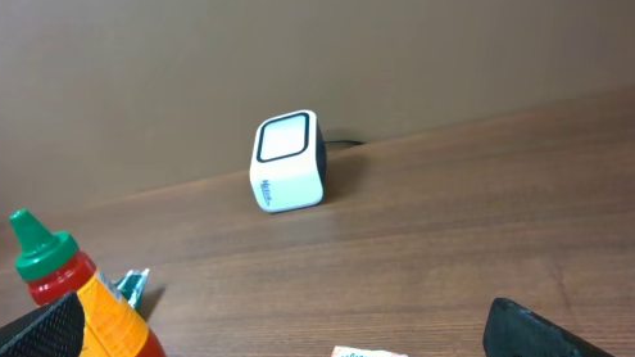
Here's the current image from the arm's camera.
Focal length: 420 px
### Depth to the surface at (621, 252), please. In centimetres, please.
33.2 centimetres

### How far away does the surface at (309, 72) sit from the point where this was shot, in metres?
0.599 metres

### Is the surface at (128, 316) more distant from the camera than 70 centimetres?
no

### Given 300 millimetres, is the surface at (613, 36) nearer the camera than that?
no

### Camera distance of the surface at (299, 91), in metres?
0.617 metres

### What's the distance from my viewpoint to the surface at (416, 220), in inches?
17.4 inches

